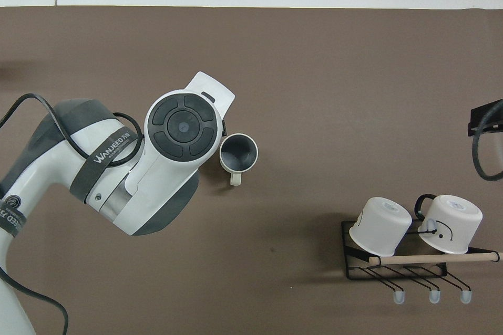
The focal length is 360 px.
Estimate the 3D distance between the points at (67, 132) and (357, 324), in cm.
77.0
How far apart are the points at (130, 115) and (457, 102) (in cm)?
79.2
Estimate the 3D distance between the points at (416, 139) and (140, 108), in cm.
66.2
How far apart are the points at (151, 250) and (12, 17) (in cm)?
67.2
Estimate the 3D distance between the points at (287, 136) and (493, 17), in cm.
59.6
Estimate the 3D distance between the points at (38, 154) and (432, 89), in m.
0.90
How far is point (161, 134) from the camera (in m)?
0.34
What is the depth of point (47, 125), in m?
0.37
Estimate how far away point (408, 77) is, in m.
0.88
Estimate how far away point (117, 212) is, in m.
0.39
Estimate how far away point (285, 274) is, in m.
0.83
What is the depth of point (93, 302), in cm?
81.8
